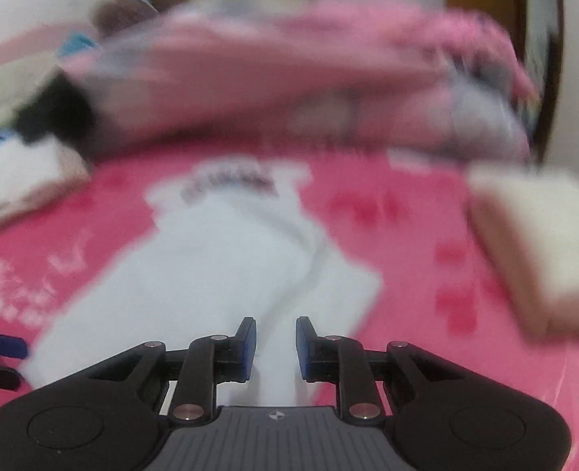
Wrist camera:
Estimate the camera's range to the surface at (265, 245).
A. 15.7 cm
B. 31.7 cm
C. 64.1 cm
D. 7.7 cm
B. 31.7 cm
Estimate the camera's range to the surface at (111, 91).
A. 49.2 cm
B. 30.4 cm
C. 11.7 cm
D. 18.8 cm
A. 49.2 cm
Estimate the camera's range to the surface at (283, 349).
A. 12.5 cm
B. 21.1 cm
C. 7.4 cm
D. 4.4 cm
B. 21.1 cm
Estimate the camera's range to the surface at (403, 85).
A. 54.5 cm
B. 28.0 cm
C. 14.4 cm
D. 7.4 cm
A. 54.5 cm
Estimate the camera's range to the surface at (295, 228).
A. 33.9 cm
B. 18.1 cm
A. 33.9 cm
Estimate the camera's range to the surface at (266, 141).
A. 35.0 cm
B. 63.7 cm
B. 63.7 cm
